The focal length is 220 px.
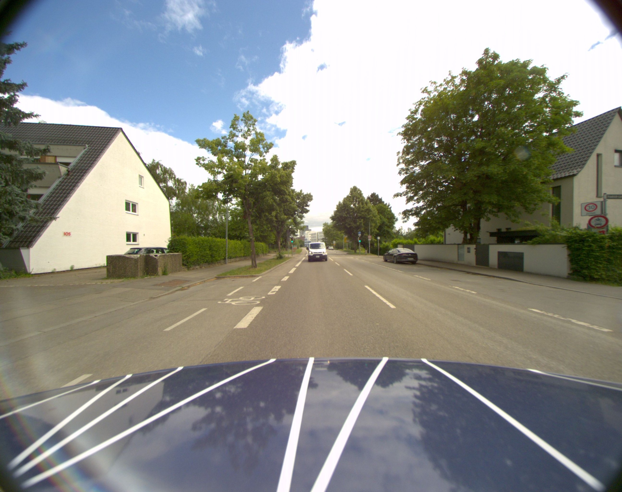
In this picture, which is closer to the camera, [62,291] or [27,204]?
[62,291]

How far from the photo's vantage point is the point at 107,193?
55.2ft

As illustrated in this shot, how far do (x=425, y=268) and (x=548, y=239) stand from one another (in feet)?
22.8

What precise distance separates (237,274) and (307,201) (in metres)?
17.1

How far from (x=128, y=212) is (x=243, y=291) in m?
17.8

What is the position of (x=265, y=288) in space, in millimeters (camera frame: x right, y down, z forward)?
(-1950, 1647, 9075)

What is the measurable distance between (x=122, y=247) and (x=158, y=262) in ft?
36.8

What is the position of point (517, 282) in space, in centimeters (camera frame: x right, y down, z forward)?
(946, 156, 1004)

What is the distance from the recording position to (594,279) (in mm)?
9341

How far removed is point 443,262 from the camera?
64.8 feet

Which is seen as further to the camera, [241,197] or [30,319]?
[241,197]

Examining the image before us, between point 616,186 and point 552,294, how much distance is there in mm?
16241

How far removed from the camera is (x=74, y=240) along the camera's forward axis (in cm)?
1418

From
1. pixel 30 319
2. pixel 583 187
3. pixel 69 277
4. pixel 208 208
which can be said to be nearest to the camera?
pixel 30 319

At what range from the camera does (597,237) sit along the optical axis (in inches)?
370

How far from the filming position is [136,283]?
383 inches

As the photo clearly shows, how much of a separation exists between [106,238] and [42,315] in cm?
1445

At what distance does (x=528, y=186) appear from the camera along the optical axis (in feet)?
43.1

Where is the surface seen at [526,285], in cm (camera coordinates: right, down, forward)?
(942, 160, 961)

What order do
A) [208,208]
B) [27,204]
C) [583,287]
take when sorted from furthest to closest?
[208,208], [27,204], [583,287]

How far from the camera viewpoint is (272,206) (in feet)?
59.0

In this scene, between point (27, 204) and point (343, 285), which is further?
point (27, 204)

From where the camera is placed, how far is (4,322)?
5.03 metres
